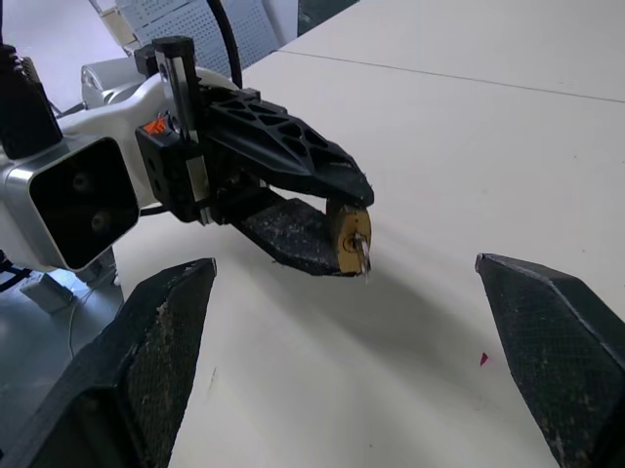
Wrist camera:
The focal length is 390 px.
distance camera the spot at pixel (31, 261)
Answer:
approx. 0.130 m
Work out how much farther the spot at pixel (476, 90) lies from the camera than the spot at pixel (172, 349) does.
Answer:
approx. 0.267 m
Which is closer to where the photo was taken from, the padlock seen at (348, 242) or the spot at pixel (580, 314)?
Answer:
the spot at pixel (580, 314)
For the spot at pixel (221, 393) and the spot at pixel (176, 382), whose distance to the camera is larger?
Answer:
the spot at pixel (221, 393)
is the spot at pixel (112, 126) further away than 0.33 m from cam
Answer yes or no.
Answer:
no
